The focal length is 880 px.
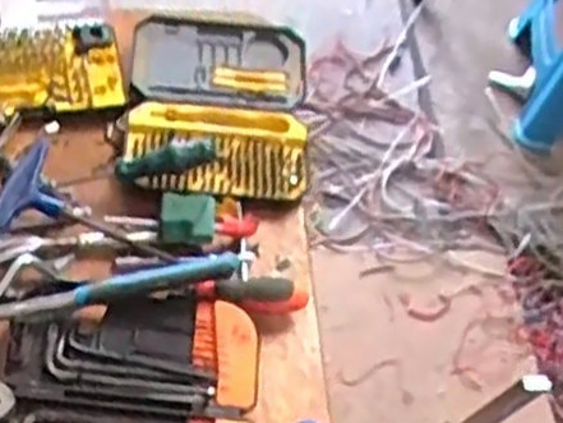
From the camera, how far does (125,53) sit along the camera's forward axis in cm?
93.6

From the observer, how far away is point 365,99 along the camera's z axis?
2.141 m

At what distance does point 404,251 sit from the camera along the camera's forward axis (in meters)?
1.845

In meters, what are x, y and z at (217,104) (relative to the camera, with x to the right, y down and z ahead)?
(-0.068, -0.113, 0.939)

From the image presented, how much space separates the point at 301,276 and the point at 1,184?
0.998 feet

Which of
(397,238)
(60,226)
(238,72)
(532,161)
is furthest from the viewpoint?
(532,161)

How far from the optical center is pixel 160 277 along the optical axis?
0.783 metres

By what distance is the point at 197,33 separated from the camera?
97.3 centimetres

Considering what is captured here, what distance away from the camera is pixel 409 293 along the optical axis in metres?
1.770

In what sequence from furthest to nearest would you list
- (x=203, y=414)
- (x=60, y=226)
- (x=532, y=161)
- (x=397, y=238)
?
(x=532, y=161), (x=397, y=238), (x=60, y=226), (x=203, y=414)

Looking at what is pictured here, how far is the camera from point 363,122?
6.934ft

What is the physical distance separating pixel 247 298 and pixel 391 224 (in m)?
1.136

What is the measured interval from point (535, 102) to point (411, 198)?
0.533 m

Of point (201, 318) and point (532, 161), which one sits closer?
point (201, 318)

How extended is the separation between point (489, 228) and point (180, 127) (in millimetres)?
1142

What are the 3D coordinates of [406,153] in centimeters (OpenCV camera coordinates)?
(28.2, -13.0, 205.7)

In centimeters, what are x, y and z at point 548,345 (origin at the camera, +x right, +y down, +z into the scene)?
(52.1, 26.5, 179.1)

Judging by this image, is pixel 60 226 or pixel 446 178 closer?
pixel 60 226

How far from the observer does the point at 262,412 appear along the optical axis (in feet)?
2.520

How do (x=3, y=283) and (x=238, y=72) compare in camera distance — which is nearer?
(x=3, y=283)

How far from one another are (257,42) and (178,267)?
1.059 feet

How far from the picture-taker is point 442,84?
7.258 ft

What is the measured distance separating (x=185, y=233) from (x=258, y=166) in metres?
0.125
